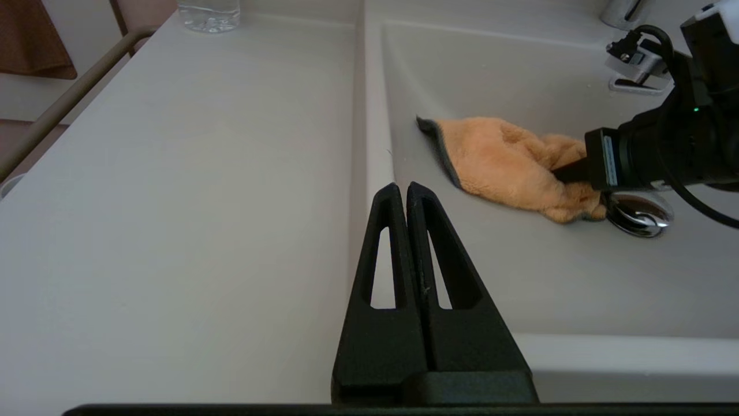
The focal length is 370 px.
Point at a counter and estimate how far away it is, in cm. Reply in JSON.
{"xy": [173, 202], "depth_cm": 25.4}
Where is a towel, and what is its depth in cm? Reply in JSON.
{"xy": [502, 162], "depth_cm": 34.2}
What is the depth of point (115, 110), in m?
0.308
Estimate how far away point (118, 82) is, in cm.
33.3
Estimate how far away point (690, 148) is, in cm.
24.8
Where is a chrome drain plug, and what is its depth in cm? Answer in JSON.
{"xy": [638, 210], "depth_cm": 37.8}
